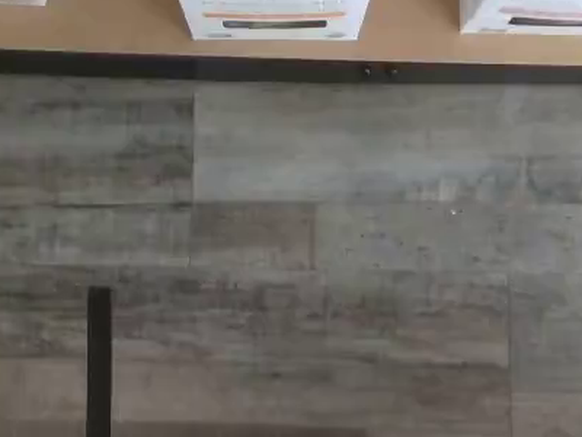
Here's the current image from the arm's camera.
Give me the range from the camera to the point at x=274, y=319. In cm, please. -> 68.7 centimetres or so.
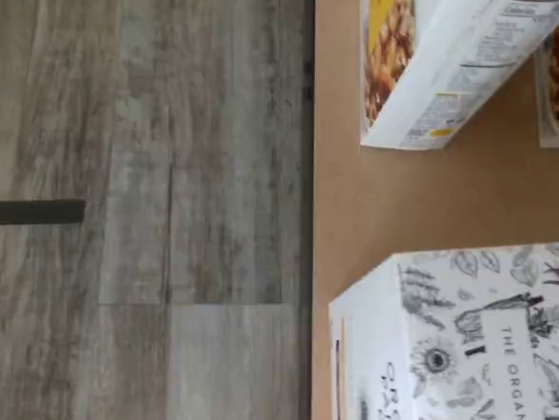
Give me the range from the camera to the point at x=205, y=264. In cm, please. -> 44.3 centimetres or so.
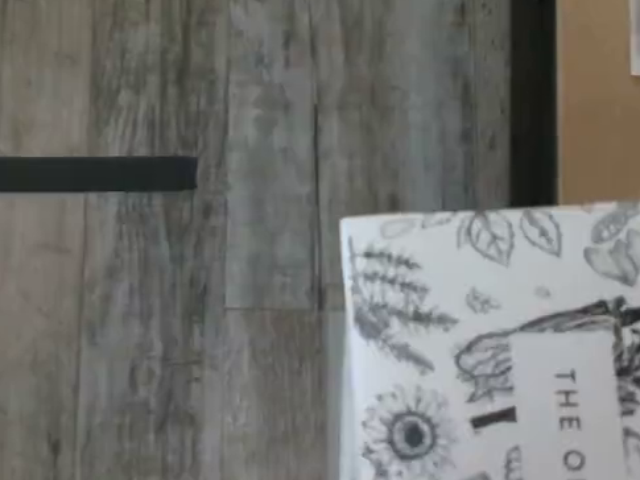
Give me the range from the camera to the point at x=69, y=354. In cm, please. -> 40.3 centimetres or so.
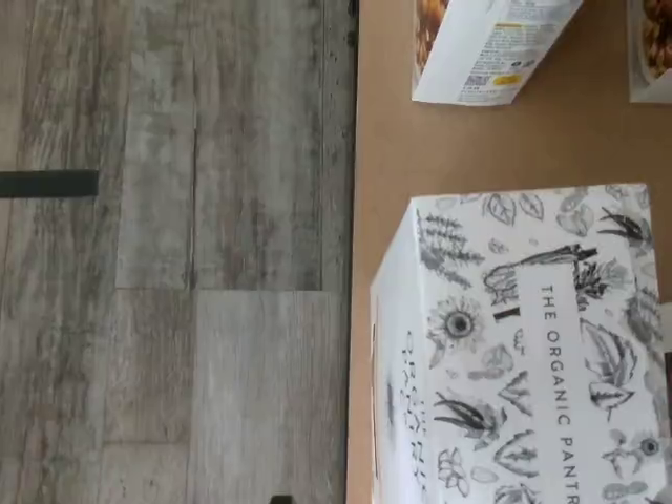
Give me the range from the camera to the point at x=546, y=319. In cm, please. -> 16.2 centimetres or so.
